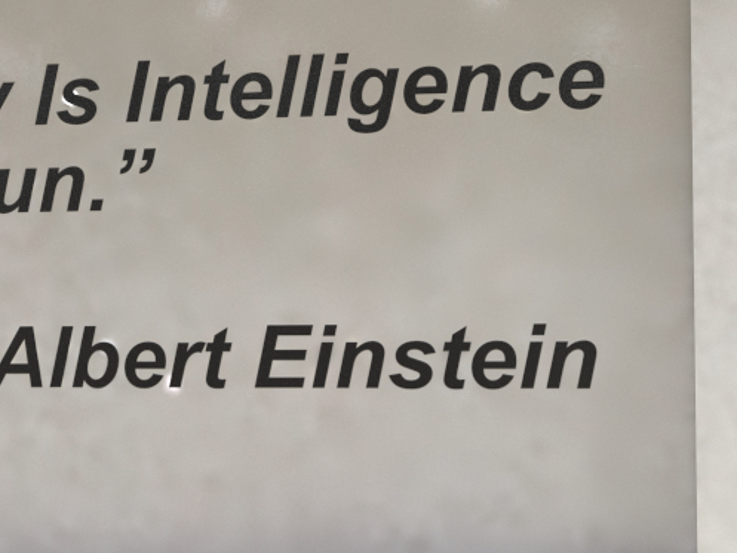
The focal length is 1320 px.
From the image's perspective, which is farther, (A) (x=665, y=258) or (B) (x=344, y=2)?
(B) (x=344, y=2)

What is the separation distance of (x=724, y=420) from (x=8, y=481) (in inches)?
139

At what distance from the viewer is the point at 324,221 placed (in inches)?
242

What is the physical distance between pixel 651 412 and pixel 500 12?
6.35 feet

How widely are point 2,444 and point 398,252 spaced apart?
7.06ft

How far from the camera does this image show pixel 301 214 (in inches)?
244

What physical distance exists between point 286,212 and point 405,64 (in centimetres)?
88

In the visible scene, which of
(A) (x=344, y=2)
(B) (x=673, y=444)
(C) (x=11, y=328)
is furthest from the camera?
(C) (x=11, y=328)

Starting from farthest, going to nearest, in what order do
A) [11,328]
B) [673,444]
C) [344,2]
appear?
[11,328] → [344,2] → [673,444]

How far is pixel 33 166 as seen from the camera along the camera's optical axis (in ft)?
21.5

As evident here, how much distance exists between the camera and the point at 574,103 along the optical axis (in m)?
5.86

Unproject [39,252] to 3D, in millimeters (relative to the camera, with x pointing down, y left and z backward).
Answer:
(-116, 1568, -6528)

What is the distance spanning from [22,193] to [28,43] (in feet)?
2.38

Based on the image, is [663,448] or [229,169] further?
[229,169]

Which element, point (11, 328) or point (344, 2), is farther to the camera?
point (11, 328)

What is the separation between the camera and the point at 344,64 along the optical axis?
242 inches

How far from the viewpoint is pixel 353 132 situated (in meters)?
6.13

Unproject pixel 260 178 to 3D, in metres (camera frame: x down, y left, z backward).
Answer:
(-0.46, 0.50, -6.24)

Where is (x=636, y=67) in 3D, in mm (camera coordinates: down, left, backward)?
(-938, -1200, -5791)

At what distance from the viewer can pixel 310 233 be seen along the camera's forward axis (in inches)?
243

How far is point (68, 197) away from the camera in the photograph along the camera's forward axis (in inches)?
256

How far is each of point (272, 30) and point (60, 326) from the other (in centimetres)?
174

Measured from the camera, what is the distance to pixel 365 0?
612 cm
